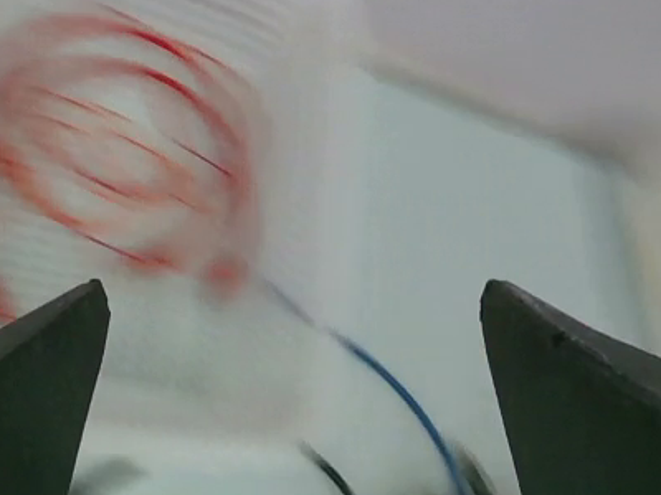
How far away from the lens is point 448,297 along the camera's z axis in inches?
22.05

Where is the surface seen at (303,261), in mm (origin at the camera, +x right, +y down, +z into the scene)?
(-22, 10, 502)

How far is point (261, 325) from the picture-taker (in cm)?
47.1

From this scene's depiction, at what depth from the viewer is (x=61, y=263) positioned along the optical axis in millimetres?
410

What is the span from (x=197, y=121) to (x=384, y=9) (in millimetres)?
200

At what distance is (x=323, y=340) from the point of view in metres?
0.492

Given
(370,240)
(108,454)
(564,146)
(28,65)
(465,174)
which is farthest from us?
(564,146)

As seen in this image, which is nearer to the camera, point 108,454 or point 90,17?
point 108,454

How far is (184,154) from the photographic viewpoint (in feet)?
1.547

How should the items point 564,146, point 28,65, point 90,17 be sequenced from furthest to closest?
point 564,146, point 90,17, point 28,65

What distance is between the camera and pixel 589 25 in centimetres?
55.7

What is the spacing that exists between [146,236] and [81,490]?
0.542 ft

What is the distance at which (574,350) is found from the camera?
103 mm

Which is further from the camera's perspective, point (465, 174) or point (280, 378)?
point (465, 174)

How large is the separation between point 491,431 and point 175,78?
1.248 ft

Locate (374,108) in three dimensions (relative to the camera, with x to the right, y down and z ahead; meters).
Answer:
(0.039, -0.126, 0.582)

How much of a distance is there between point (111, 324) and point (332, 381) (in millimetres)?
168

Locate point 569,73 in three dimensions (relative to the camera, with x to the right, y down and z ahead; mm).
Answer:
(228, -167, 621)

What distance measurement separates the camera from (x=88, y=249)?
0.419m

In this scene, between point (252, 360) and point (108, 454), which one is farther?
point (252, 360)

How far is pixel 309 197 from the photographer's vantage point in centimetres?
52.1

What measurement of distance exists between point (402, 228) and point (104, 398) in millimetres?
278

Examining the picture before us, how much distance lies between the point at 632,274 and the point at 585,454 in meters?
0.641
